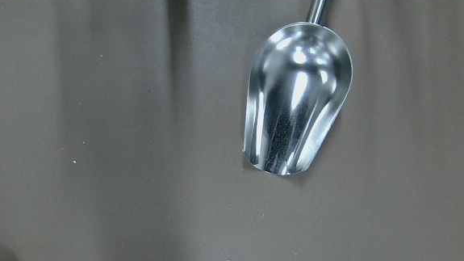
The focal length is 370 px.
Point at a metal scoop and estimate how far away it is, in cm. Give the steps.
Pixel: (294, 95)
Edges: (251, 67), (347, 94)
Size in the image = sqrt((347 - 251)**2 + (94 - 67)**2) = 100 px
Physical size ~ 9.7 cm
Depth = focal length * physical size / size in the image = 370 * 9.7 / 100 = 35.9 cm
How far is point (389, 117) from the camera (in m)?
0.398
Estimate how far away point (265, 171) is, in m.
0.403
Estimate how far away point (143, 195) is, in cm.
40.8
